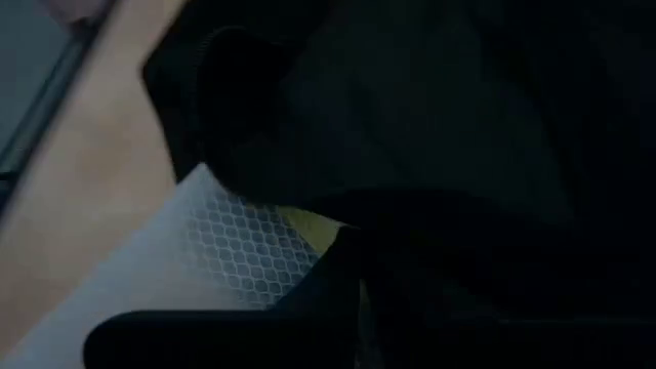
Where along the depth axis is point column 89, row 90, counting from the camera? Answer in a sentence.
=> I'd estimate 23.6 centimeters.
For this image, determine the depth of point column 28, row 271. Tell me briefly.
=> Maybe 17.2 centimeters.
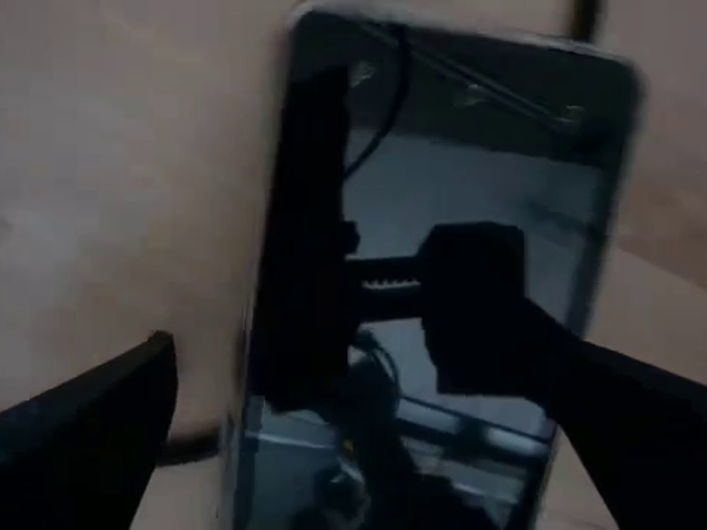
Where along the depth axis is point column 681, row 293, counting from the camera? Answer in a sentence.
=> I'd estimate 12.6 centimeters.
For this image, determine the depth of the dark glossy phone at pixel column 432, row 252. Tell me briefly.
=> Maybe 10.4 centimeters.
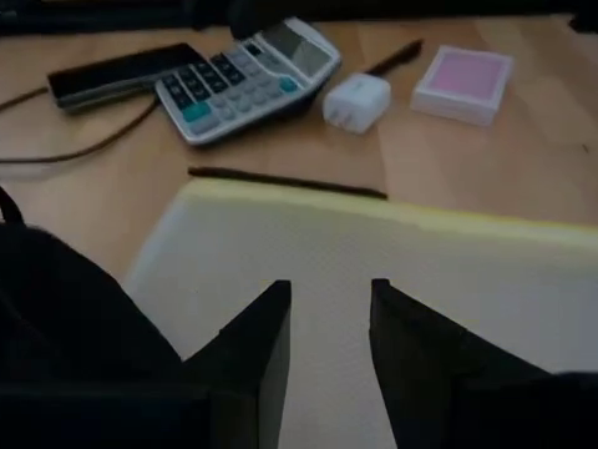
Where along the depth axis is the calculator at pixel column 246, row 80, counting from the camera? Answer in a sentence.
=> I'd estimate 35.8 centimeters.
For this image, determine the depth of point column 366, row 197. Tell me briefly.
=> Maybe 28.4 centimeters.
